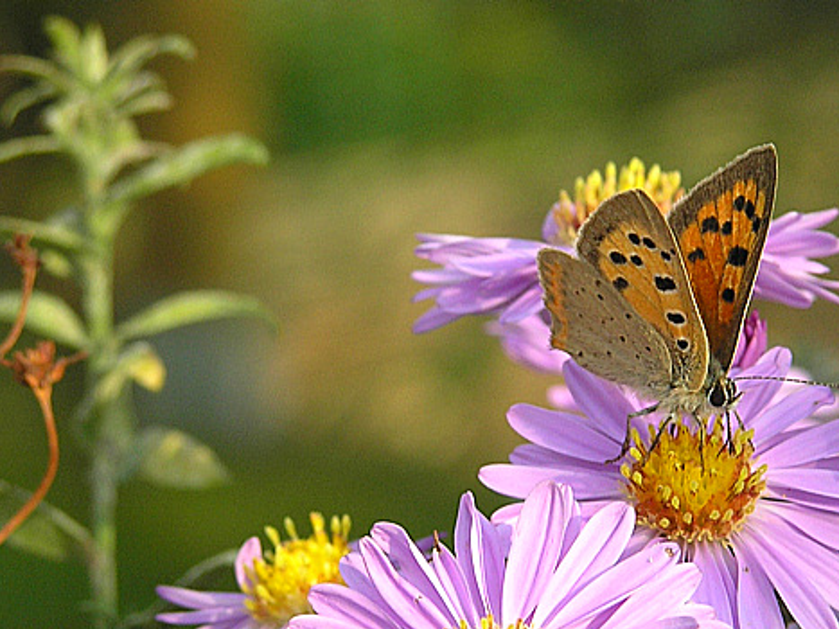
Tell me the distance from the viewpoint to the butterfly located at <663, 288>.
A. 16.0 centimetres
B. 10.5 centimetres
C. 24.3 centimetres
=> A
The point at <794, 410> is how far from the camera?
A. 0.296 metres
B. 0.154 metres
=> B
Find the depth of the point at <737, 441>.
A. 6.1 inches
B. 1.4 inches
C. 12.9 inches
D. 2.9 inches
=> A
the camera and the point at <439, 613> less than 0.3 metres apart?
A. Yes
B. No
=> A
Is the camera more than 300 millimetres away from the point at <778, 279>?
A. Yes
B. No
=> B
